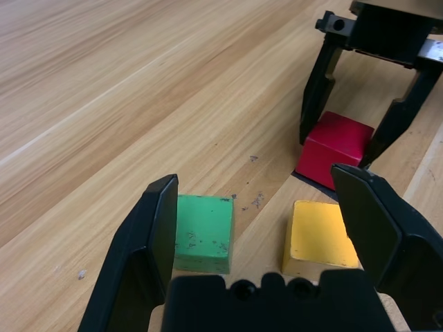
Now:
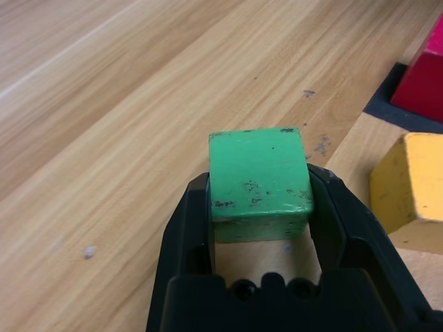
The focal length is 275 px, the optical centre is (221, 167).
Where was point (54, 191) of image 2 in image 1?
[58, 228]
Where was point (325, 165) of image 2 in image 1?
[257, 215]
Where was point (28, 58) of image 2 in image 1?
[44, 119]
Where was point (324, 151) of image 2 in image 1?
[258, 204]
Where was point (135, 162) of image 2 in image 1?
[120, 208]
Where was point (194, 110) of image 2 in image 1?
[167, 168]
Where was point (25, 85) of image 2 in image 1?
[41, 142]
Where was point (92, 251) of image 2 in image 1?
[84, 273]
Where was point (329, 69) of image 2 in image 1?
[272, 139]
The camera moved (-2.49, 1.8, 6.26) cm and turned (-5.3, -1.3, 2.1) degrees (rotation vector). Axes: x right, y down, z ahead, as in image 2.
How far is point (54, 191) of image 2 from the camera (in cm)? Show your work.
In image 1: (58, 228)
Lens distortion: small
With the camera's turn undone = (58, 228) rotated by (5.3, 1.3, -2.1) degrees = (71, 207)
Parallax in x = 71 - 54 = 17 px
Pixels from centre = 71 - 221 = -150 px
Depth = (focal length * move right - pixels from centre * move ahead) / parallax = (275 * (-2.49) - (-150) * 6.26) / 17 = (-684.75 - (-939)) / 17 = 254.25 / 17 = 15.0 cm
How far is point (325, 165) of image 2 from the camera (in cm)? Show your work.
In image 1: (257, 215)
Lens distortion: small
With the camera's turn undone = (257, 215) rotated by (5.3, 1.3, -2.1) degrees = (264, 188)
Parallax in x = 264 - 325 = -61 px
Pixels from centre = 264 - 221 = 43 px
Depth = (focal length * move right - pixels from centre * move ahead) / parallax = (275 * (-2.49) - 43 * 6.26) / (-61) = (-684.75 - 269.18) / (-61) = -953.93 / (-61) = 15.6 cm
